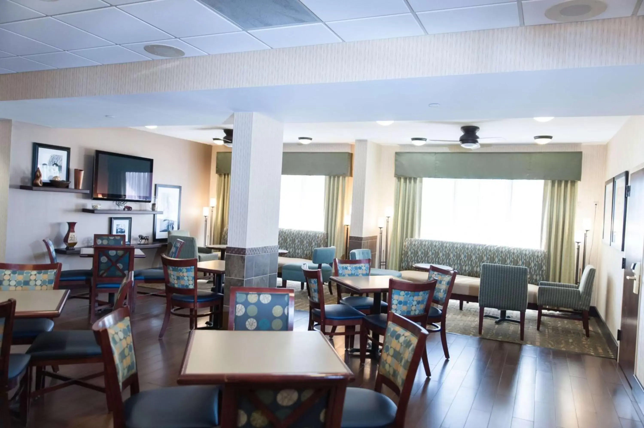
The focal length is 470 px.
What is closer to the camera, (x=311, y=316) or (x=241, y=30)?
(x=241, y=30)

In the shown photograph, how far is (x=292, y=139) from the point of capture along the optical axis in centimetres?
895

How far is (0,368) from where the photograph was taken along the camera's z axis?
250 centimetres

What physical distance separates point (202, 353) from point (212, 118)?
3.92 meters

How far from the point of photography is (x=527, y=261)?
25.3 ft

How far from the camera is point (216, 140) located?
8672mm

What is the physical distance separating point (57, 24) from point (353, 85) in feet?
7.62

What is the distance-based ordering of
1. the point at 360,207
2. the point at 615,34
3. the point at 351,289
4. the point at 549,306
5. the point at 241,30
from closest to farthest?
the point at 615,34
the point at 241,30
the point at 351,289
the point at 549,306
the point at 360,207

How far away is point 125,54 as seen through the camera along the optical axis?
14.1ft

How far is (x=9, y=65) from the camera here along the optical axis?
4.89 meters

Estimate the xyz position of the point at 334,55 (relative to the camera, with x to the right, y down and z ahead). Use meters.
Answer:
(0.10, -1.27, 3.75)

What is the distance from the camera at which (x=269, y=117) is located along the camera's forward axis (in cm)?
521

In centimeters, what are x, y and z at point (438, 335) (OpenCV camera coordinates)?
(142, 149, 572)

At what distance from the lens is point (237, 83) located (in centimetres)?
409

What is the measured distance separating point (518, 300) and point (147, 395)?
16.1ft

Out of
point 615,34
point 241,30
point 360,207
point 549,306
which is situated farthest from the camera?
point 360,207

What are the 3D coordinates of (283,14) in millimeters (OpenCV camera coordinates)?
(-262, -1349, 3166)

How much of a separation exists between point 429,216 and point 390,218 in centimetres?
74

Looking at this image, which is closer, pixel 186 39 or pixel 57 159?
pixel 186 39

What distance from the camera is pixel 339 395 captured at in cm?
179

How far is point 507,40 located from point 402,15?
750 mm

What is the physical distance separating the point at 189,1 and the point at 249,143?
2025 millimetres
